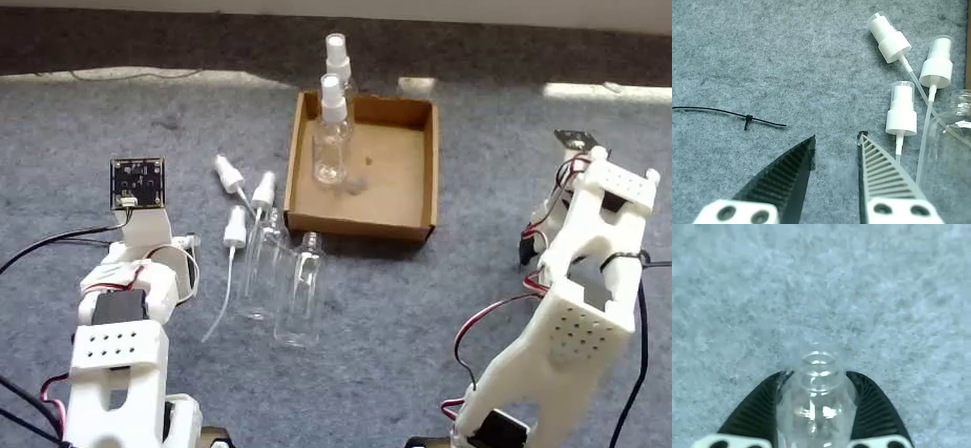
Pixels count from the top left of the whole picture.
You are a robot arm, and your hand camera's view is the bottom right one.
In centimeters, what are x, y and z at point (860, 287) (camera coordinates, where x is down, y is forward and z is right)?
(-2.3, 9.9, 1.6)

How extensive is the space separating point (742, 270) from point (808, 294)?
0.032m

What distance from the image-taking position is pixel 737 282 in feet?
0.333

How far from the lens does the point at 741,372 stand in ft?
0.425

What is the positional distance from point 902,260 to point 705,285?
9.4 centimetres

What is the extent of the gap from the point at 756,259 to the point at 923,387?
0.114m

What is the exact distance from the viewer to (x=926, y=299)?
9.9 cm

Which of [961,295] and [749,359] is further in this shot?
[749,359]

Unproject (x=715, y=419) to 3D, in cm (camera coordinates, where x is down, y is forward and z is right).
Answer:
(6.0, 15.4, -8.1)

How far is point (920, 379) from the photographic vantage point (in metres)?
0.123

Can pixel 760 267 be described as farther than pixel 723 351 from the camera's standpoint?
No

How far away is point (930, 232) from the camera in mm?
86

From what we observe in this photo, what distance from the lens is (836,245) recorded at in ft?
0.298

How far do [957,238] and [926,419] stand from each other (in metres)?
0.108

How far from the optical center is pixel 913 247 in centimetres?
8.9

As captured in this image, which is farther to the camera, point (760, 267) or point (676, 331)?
point (676, 331)

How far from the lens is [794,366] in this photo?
0.123m
